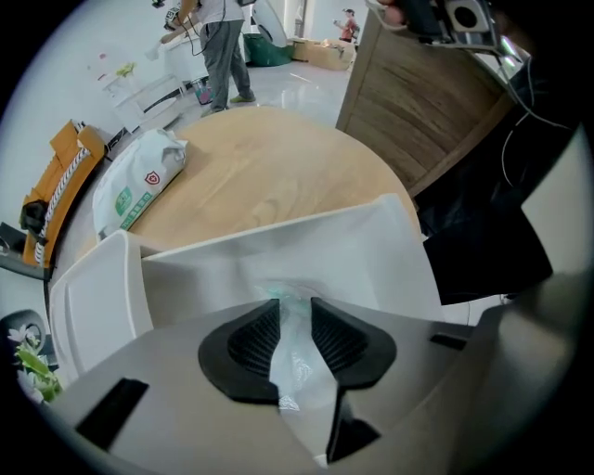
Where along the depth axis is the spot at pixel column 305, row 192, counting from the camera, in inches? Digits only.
6.7
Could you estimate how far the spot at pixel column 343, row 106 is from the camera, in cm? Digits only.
40.5
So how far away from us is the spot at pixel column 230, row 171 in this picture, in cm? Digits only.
17.0
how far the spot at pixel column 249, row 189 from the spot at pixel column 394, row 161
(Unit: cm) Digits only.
60.1
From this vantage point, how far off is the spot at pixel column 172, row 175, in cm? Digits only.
14.9
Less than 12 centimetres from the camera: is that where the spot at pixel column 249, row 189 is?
no
